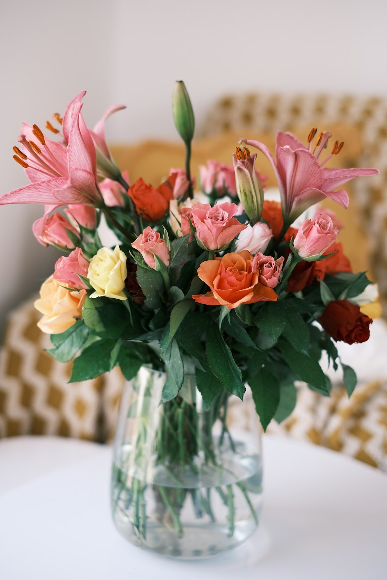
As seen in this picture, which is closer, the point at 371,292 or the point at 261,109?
the point at 371,292

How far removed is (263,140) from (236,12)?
766 millimetres

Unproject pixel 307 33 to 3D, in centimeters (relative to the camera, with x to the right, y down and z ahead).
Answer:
(46, -104, 219)

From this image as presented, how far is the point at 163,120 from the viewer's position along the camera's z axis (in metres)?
2.38

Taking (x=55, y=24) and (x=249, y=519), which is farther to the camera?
(x=55, y=24)

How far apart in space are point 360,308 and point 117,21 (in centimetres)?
205

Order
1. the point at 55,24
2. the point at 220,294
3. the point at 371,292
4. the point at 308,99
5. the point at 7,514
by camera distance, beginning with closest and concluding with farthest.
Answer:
the point at 220,294
the point at 371,292
the point at 7,514
the point at 55,24
the point at 308,99

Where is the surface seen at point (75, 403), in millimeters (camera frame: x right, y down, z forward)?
(-298, 286, 1353)

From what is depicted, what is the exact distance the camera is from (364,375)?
4.53 ft

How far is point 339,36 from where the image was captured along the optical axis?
7.07ft

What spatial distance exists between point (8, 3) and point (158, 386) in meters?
1.15

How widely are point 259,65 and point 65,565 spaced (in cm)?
211

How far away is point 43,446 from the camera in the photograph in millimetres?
1204

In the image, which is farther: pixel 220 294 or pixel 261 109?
pixel 261 109

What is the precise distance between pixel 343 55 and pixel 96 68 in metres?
1.00

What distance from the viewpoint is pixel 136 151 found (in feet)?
5.57

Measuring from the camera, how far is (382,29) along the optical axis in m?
2.10

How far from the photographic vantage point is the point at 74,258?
565 millimetres

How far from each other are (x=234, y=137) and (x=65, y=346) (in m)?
1.39

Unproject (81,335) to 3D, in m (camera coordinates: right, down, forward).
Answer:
(-0.13, 0.05, 0.63)

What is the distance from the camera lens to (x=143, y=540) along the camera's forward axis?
0.67 metres

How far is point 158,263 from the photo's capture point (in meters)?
0.52

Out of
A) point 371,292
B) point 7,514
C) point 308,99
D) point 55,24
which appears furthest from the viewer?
point 308,99
